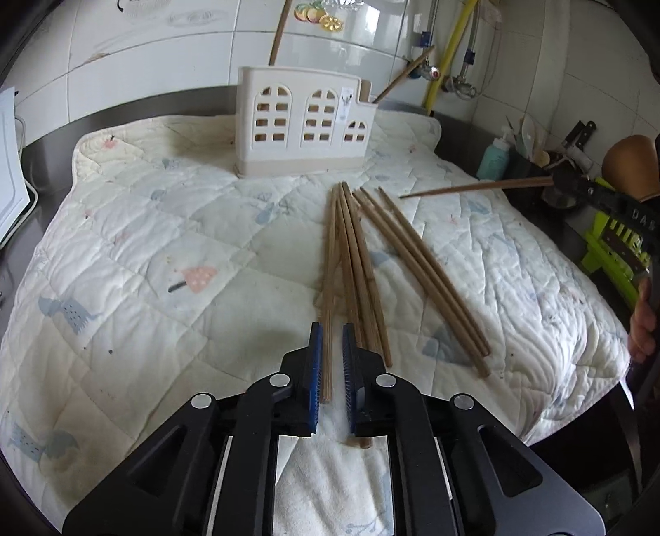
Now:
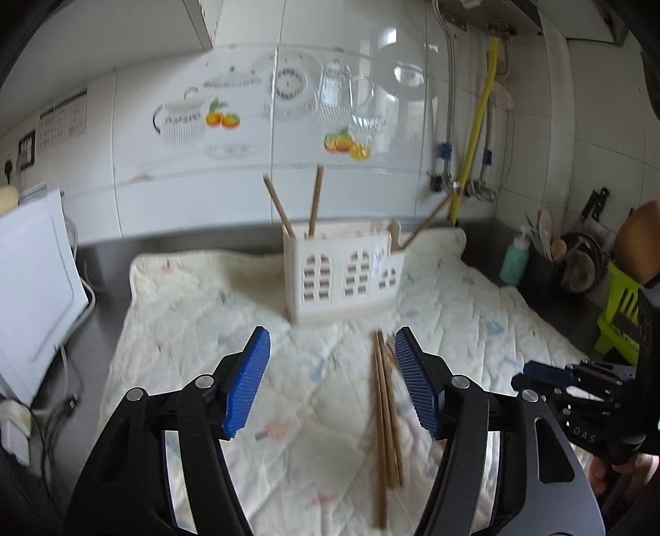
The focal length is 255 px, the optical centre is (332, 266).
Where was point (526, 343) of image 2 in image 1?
[514, 229]
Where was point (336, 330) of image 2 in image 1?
[292, 181]
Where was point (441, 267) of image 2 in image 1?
[414, 153]
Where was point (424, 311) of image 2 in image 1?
[396, 178]
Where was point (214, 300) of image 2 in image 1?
[156, 167]
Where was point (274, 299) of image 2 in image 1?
[223, 159]
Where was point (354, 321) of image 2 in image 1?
[314, 176]
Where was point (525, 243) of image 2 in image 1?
[506, 144]
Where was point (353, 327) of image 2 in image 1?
[313, 180]
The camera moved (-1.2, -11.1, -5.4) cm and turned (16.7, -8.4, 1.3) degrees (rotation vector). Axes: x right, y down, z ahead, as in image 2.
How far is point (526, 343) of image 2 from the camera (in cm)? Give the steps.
In image 1: (514, 229)
Lens distortion: too large to triangulate
Depth by eye ≈ 33.6 cm
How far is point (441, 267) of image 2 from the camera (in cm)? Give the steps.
In image 1: (414, 153)
Lens distortion: too large to triangulate
Depth by eye ≈ 59.7 cm
